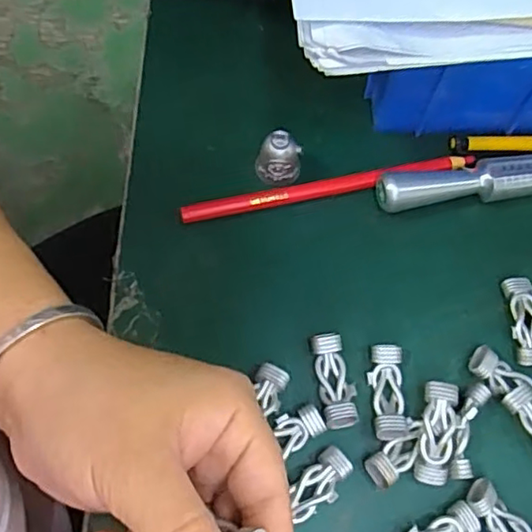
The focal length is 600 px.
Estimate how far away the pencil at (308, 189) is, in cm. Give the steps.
Opposite edges: (180, 215), (475, 159)
Real size across the line of sight: about 16.8 cm
Size in the image = sqrt((475 - 180)^2 + (215 - 159)^2) = 300 px
Depth = focal length * real size / size in the image = 600 * 16.8 / 300 = 33.6 cm
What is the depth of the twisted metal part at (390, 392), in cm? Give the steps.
Opposite edges: (382, 344), (390, 440)
Real size across the line of sight: about 4.7 cm
Size in the image = sqrt((390 - 382)^2 + (440 - 344)^2) = 96 px
Depth = focal length * real size / size in the image = 600 * 4.7 / 96 = 29.4 cm
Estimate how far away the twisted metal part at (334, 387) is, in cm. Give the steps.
Opposite edges: (323, 333), (345, 428)
Real size across the line of sight: about 4.7 cm
Size in the image = sqrt((345 - 323)^2 + (428 - 333)^2) = 98 px
Depth = focal length * real size / size in the image = 600 * 4.7 / 98 = 28.8 cm
